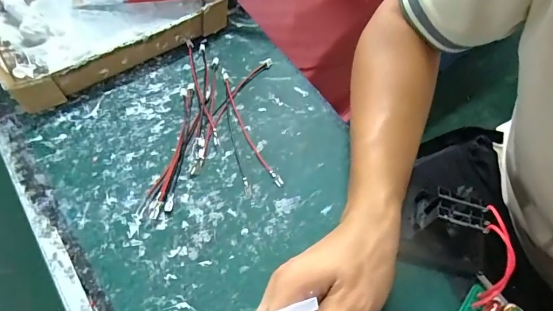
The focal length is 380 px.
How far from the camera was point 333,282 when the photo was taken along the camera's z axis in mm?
230

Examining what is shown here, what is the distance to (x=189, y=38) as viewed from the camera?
1.342ft

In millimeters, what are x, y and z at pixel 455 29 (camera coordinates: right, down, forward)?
(151, -106, 319)

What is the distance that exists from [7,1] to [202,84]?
0.764 feet

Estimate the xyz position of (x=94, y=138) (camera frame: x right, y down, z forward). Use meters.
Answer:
(-0.169, -0.016, 0.352)

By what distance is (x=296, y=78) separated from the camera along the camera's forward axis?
402 mm

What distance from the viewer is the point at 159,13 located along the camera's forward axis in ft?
1.420

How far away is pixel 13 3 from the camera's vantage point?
1.318 feet

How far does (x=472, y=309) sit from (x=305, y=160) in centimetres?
18.2

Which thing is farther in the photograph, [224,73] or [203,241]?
[224,73]

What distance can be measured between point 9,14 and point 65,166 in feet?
0.689

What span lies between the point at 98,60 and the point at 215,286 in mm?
235

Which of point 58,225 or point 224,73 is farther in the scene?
point 224,73

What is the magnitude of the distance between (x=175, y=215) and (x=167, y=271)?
46mm

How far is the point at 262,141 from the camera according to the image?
36.1 centimetres

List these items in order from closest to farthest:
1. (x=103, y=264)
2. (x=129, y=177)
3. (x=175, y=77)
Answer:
(x=103, y=264) → (x=129, y=177) → (x=175, y=77)

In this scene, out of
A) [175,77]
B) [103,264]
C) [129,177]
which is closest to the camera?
[103,264]

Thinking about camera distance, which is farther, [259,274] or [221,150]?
[221,150]

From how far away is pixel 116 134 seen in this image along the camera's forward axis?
14.00 inches

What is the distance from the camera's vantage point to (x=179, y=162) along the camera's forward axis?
344 millimetres

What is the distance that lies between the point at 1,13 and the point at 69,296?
330mm

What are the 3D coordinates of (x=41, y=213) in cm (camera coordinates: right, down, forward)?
(-19.7, 4.9, 31.7)

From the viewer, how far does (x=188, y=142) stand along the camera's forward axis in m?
0.353
